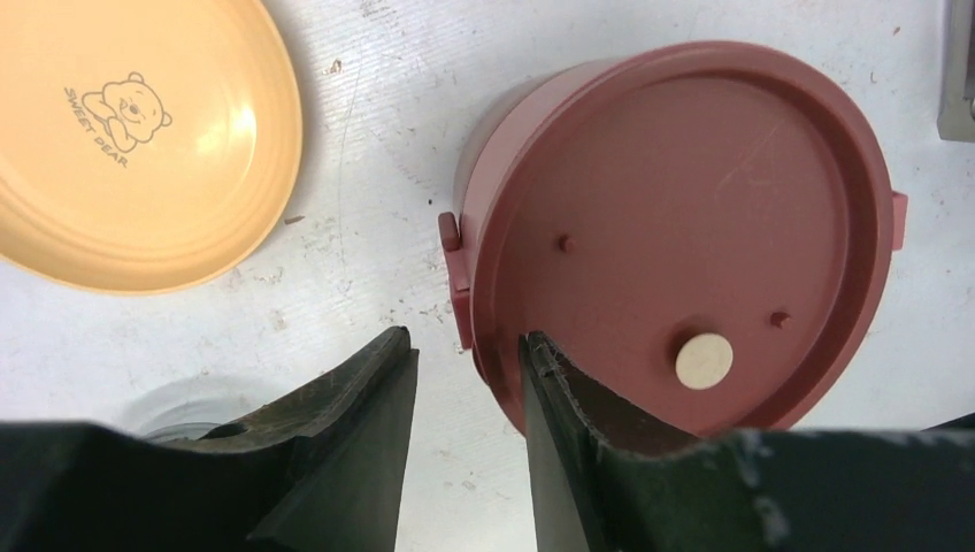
### Would tapping the maroon container at (682, 212) from the left move it closer to the middle of the image?
no

### For the small pale round button at (705, 355) to switch to the other side of the gripper, must it move right or left in the camera's view?
left

### Suppose the image is cut down the middle and the two halves trade places. Would the part of the maroon container at (682, 212) then sit in the left-hand half?
yes

